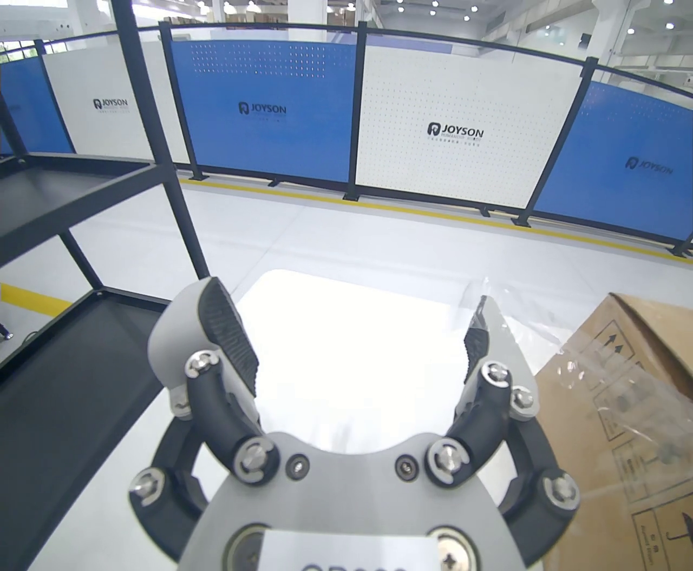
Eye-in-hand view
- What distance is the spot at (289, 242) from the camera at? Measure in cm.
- 166.1 centimeters.
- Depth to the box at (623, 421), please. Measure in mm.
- 149 millimeters.
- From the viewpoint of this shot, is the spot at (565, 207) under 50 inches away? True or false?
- False.
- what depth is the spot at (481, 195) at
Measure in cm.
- 216.4 centimeters.
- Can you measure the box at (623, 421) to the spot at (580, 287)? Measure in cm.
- 186.9 centimeters.
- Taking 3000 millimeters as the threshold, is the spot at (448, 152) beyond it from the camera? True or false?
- False.
